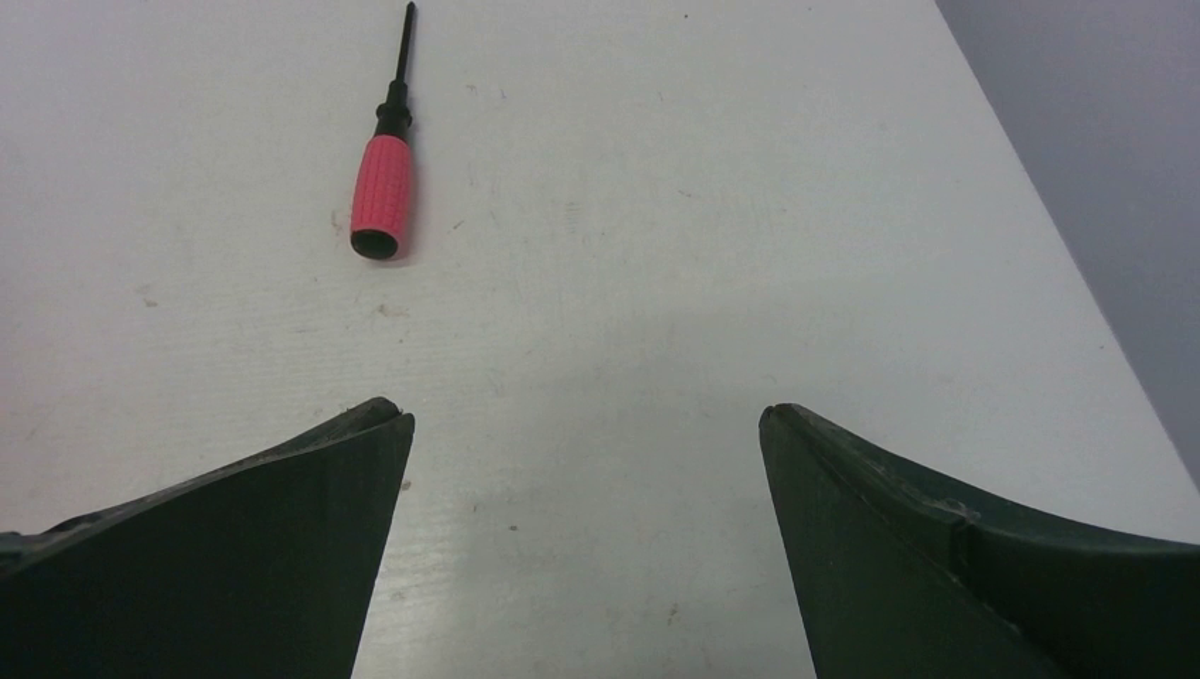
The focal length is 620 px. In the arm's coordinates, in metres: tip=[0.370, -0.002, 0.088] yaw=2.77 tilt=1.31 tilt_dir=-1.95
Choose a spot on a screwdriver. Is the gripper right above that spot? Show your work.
Screwdriver: pixel (385, 170)
Spot straight below the gripper: (571, 487)
Gap right in the picture ≈ -0.081 m
Gap up in the picture ≈ 0.126 m
Picture right, in the arm's axes = (cos(yaw), sin(yaw)) = (cos(2.77), sin(2.77)) = (-0.932, 0.363)
Picture up, in the arm's axes = (-sin(yaw), cos(yaw)) = (-0.363, -0.932)
Move = gap right × picture right + gap up × picture up = -0.081 × (-0.932, 0.363) + 0.126 × (-0.363, -0.932) = (0.030, -0.147) m
Target = tip + move = (0.370, -0.002) + (0.030, -0.147) = (0.400, -0.149) m
Distance to move = √(0.030² + (-0.147)²) = 0.150 m
Lined up (within 0.02 m)? 0.150 ≥ 0.02, so no
